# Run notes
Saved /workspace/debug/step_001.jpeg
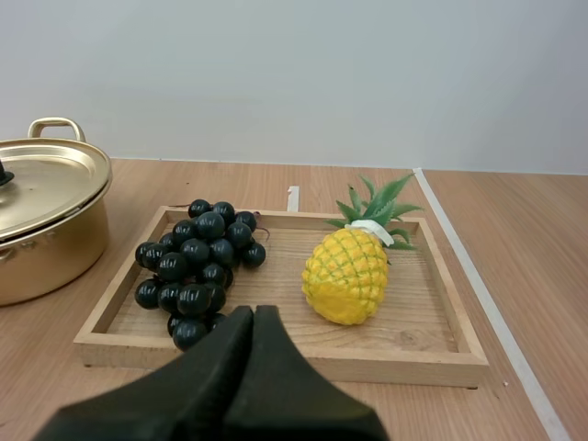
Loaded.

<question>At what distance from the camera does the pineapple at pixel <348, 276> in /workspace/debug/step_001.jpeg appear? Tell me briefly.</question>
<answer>Roughly 226 mm from the viewpoint.</answer>
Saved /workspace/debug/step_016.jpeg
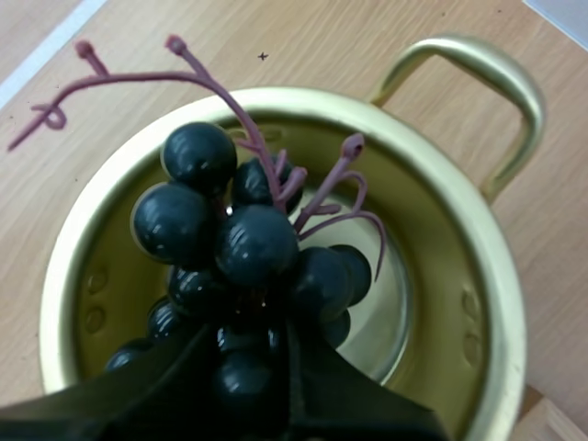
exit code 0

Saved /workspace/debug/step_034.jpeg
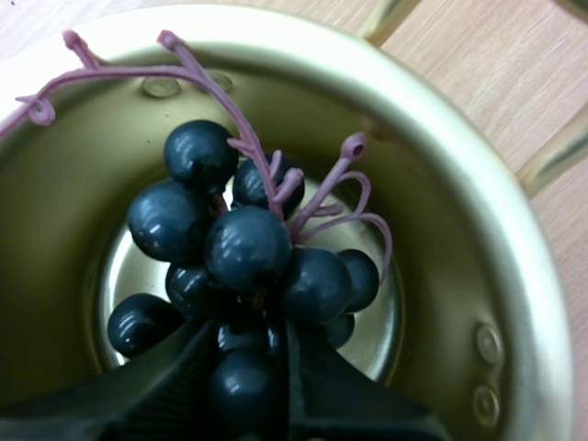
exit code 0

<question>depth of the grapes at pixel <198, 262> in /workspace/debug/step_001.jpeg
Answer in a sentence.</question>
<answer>I'd estimate 249 mm.</answer>
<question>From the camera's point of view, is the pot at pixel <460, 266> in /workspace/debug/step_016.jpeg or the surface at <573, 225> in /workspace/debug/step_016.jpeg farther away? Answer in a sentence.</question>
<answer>The surface at <573, 225> in /workspace/debug/step_016.jpeg is the farther one.</answer>
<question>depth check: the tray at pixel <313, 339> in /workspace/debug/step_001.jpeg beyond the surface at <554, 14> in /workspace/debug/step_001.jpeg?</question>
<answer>No</answer>
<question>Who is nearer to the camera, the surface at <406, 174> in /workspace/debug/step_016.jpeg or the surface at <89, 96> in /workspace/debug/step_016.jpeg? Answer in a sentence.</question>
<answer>The surface at <406, 174> in /workspace/debug/step_016.jpeg is closer to the camera.</answer>
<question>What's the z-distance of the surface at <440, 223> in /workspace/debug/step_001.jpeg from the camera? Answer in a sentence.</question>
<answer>That's 378 mm.</answer>
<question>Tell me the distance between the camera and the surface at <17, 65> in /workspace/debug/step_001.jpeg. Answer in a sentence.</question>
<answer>I'd say 420 mm.</answer>
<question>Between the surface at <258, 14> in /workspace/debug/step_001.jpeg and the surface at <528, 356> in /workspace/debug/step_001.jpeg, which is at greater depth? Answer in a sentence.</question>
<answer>That would be the surface at <258, 14> in /workspace/debug/step_001.jpeg.</answer>
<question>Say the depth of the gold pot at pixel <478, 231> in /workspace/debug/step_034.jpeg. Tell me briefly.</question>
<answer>Roughly 79 mm from the viewpoint.</answer>
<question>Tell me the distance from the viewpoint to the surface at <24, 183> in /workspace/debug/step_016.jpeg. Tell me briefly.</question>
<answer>Somewhere near 211 mm.</answer>
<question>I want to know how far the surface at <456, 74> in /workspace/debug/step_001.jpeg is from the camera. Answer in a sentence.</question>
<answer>That's 409 mm.</answer>
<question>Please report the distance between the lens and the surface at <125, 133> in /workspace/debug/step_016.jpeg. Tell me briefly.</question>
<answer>Close to 207 mm.</answer>
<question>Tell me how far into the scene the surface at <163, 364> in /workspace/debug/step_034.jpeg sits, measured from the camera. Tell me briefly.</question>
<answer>About 73 mm from the camera.</answer>
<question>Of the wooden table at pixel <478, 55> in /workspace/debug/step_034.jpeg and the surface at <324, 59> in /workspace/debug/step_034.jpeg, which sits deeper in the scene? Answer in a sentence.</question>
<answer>The farther one is the wooden table at pixel <478, 55> in /workspace/debug/step_034.jpeg.</answer>
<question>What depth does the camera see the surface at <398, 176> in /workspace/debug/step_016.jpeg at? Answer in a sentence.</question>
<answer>I'd estimate 127 mm.</answer>
